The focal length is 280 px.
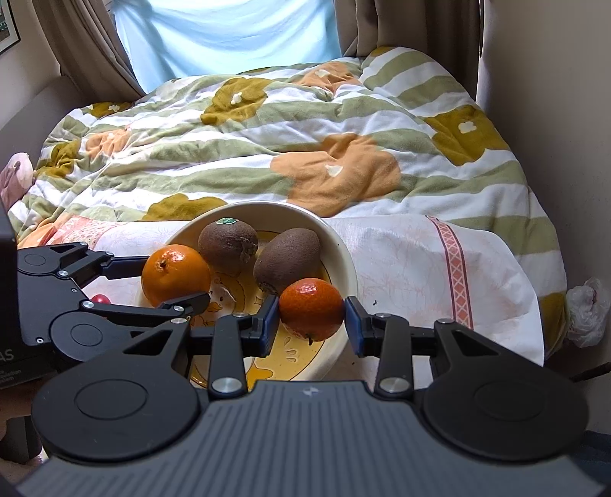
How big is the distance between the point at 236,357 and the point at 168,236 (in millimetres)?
296

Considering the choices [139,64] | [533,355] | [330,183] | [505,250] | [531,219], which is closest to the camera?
[533,355]

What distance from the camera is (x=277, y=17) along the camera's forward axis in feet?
3.449

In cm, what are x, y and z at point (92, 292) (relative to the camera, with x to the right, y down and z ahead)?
(-27.8, 7.4, 28.2)

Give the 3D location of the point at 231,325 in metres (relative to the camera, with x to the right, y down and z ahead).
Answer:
(-0.027, 0.032, 0.095)

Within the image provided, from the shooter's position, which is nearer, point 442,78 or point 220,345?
point 220,345

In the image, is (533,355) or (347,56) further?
(347,56)

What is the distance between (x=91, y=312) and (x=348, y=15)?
1191 millimetres

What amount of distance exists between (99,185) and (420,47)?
4.271 ft

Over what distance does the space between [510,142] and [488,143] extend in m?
0.442

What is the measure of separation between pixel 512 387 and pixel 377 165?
0.569 metres

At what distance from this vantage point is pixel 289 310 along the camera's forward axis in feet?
0.431

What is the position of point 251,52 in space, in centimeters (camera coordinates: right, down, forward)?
(-28.6, -90.2, 118.8)

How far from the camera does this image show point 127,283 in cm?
28.4

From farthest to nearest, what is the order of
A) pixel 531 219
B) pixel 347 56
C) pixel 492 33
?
pixel 347 56, pixel 492 33, pixel 531 219

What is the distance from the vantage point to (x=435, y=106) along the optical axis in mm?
717

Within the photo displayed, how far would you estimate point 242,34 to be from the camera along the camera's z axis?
3.670 feet

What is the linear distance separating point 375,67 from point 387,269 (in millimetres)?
891

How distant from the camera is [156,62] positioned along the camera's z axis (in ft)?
3.967

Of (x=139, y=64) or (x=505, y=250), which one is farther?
(x=139, y=64)

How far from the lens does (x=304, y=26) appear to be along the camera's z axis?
108.3cm

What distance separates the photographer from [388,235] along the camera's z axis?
0.273 meters

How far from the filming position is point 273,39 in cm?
113.6
